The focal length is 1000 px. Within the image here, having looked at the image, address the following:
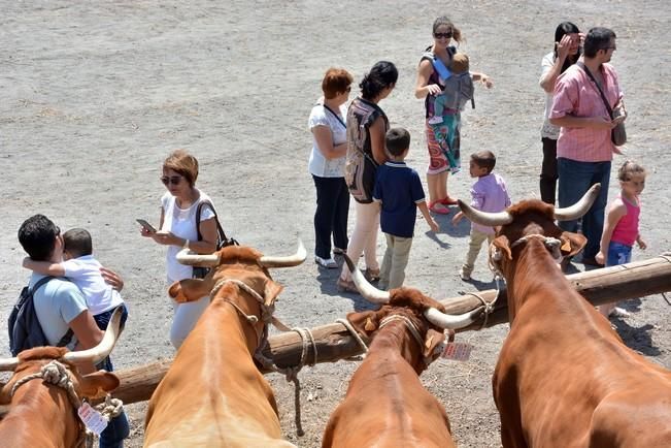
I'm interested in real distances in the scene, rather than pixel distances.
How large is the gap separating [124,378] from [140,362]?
2.51 meters

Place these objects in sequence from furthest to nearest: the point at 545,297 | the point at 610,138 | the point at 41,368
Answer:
the point at 610,138 → the point at 545,297 → the point at 41,368

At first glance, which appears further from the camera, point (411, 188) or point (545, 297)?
point (411, 188)

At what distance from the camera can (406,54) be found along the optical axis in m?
18.5

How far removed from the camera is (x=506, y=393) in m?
7.14

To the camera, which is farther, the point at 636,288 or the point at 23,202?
the point at 23,202

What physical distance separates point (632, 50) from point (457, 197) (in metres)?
7.57

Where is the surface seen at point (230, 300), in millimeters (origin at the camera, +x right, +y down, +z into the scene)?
(-733, 536, 6980)

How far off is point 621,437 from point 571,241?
8.23ft

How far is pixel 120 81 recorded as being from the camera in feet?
56.3

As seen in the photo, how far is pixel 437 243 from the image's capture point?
11.8 meters

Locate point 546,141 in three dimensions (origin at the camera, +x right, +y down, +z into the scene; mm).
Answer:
(2466, -956, 11680)

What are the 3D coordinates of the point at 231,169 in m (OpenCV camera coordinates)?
(-1.43, -0.75, 13.79)

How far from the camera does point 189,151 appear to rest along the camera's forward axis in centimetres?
1430

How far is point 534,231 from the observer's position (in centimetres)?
762

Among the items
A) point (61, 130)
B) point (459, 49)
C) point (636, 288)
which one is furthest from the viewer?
point (459, 49)

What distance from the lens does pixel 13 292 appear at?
10.5 m

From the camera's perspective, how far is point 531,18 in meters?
20.7

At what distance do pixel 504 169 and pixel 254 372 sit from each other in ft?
25.4

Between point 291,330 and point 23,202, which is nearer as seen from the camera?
point 291,330

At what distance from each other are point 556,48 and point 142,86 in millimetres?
8047

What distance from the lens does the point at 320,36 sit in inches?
770

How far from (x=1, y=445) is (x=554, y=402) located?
10.9ft
